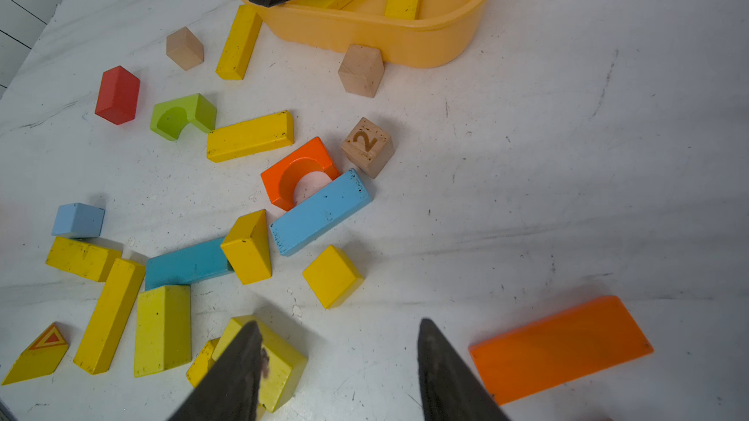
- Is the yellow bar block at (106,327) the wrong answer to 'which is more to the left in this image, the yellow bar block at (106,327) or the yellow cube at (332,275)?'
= no
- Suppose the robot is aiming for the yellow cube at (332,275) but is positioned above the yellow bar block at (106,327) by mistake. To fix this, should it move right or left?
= right
